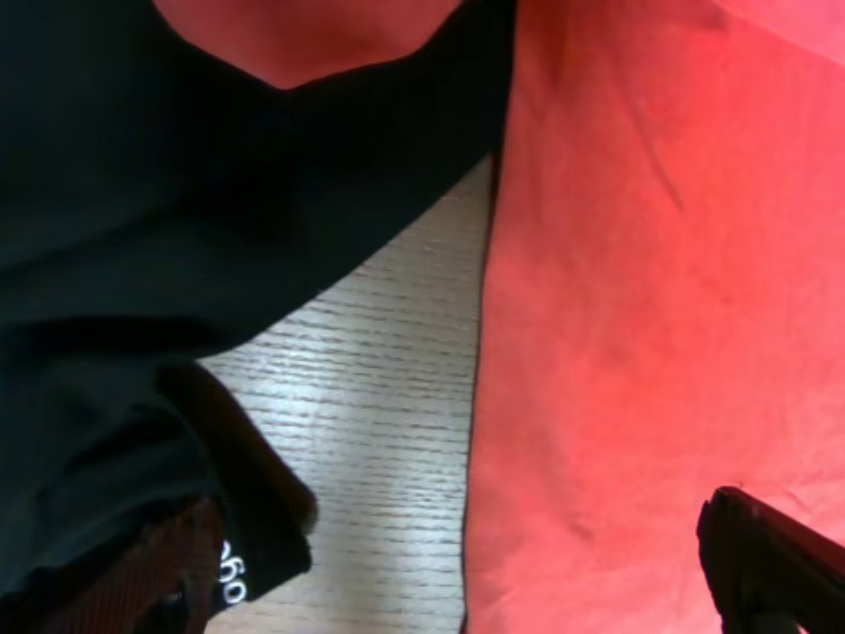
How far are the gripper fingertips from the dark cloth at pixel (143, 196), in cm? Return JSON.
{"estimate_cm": 11.0}
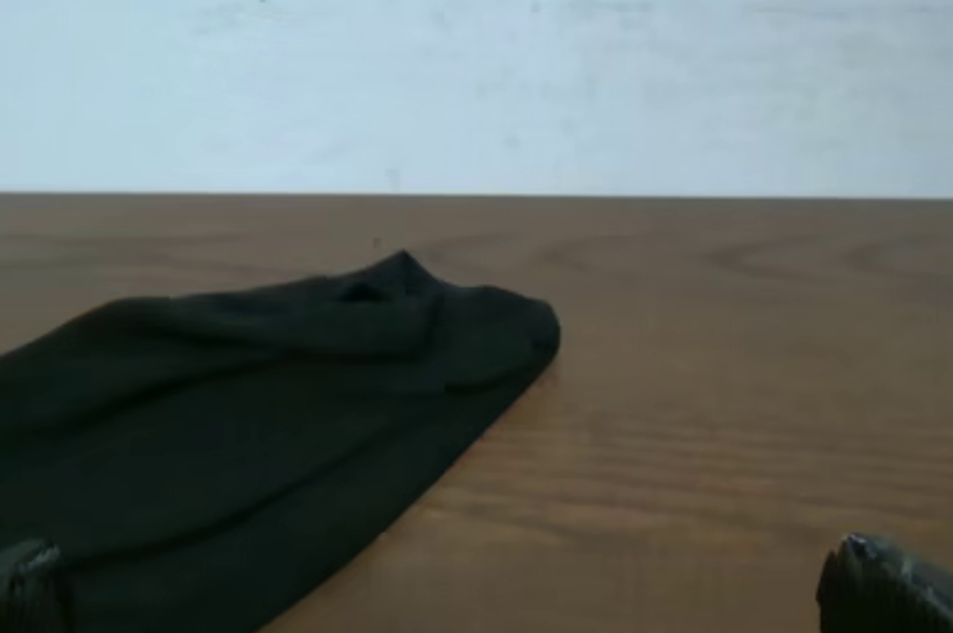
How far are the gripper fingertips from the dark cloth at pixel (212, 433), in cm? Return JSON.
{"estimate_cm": 28.7}
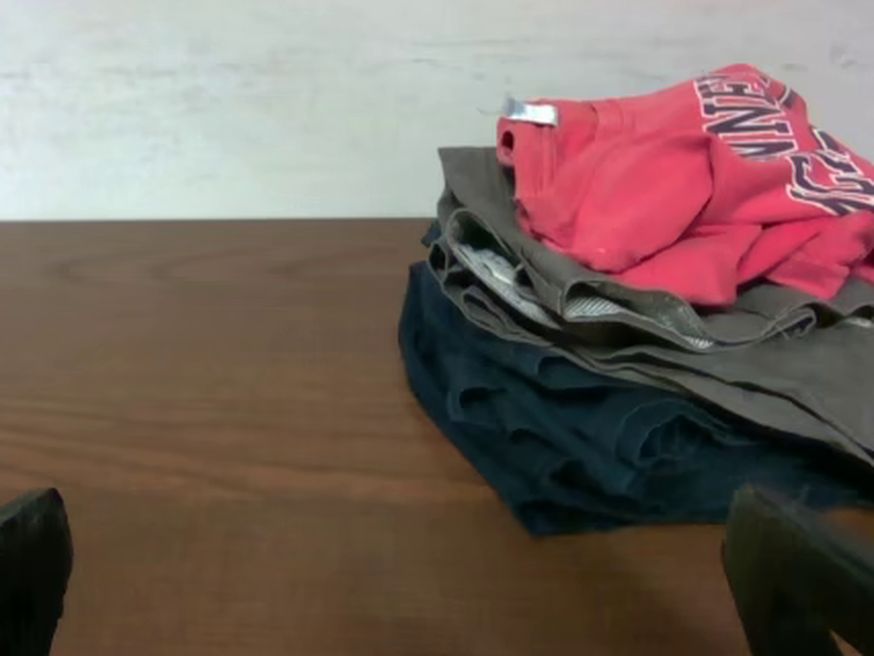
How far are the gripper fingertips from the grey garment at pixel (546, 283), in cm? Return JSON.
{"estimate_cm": 23.0}
